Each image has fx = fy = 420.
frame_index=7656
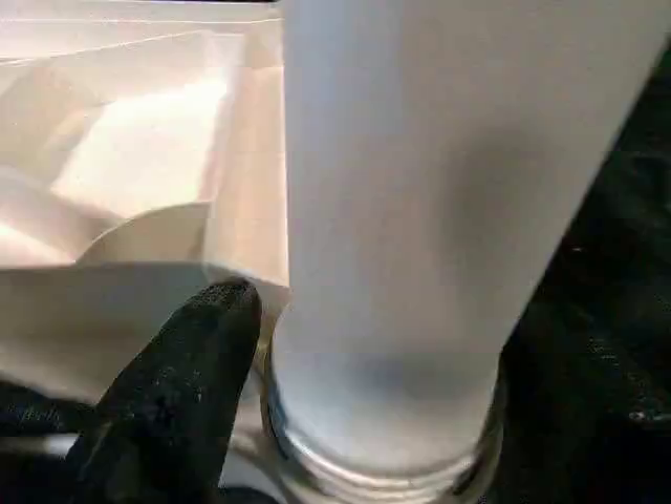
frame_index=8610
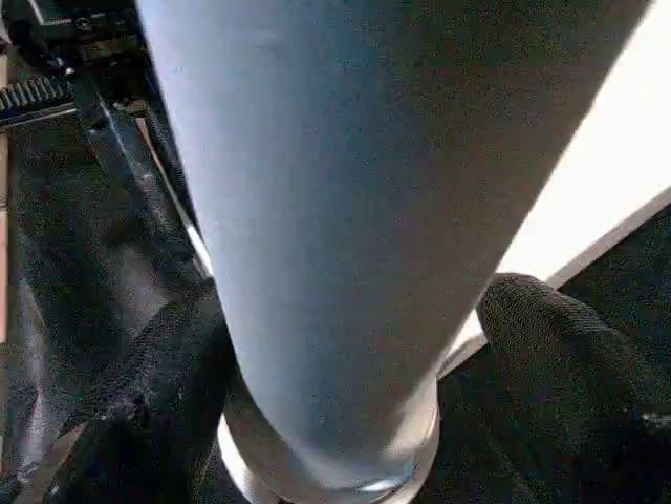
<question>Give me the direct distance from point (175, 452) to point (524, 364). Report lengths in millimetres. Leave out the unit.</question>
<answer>63</answer>
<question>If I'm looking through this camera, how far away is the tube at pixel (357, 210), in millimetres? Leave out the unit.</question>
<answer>42</answer>
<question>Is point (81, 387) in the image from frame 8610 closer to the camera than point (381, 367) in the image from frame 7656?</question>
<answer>No.</answer>
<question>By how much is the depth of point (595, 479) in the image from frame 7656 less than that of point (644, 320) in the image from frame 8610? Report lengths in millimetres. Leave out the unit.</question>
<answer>119</answer>
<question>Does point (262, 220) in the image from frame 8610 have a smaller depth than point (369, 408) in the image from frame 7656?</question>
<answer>Yes.</answer>
